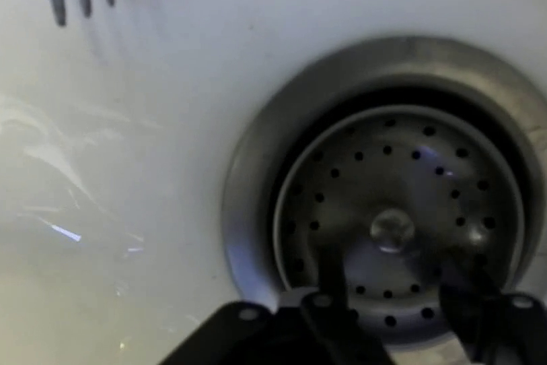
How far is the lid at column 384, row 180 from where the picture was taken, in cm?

15.2 centimetres

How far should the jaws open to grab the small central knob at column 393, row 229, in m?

0.013 metres

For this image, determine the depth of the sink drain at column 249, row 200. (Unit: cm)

15.4 centimetres

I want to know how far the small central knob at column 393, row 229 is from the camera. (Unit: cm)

15.7 centimetres

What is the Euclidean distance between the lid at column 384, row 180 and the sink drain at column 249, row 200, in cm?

4.2 centimetres

